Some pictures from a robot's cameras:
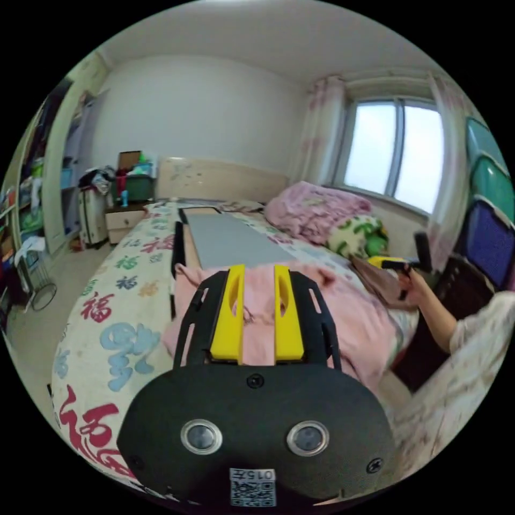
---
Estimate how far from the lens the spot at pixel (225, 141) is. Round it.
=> Depth: 234 centimeters.
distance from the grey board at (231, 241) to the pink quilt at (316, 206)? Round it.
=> That's roughly 110 centimeters.
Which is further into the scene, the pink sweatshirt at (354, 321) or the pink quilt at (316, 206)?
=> Probably the pink quilt.
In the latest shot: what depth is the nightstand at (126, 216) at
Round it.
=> It's 158 centimeters away.
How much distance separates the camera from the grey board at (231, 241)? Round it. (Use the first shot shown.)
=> About 109 centimeters.
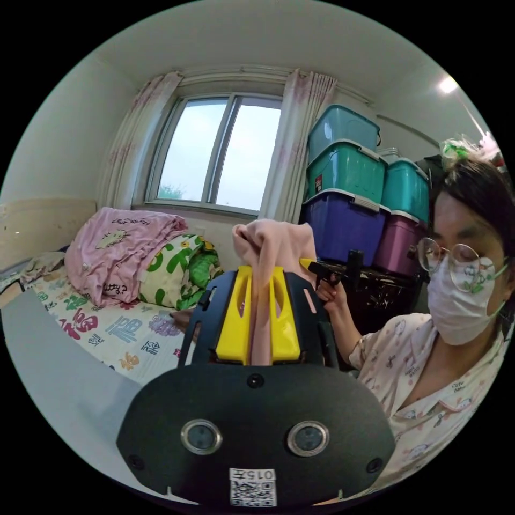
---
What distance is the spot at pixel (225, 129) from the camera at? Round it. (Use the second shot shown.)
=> That's 167 centimeters.
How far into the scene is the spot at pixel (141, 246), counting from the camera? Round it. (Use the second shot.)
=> Maybe 98 centimeters.
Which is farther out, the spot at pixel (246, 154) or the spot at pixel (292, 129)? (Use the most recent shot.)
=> The spot at pixel (246, 154) is further.
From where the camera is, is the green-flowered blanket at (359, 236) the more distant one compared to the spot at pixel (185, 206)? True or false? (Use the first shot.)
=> False.
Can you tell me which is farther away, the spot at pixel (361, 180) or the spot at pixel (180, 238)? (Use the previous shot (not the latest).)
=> The spot at pixel (361, 180), I'd say.
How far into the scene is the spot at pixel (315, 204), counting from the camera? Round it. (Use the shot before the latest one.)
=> Depth: 164 centimeters.
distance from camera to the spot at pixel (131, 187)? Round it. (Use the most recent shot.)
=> That's 150 centimeters.
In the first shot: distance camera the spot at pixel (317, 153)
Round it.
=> Close to 222 centimeters.
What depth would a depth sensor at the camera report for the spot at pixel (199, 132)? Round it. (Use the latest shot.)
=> Maybe 170 centimeters.
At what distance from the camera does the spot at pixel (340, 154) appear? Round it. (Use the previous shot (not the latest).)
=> That's 223 centimeters.
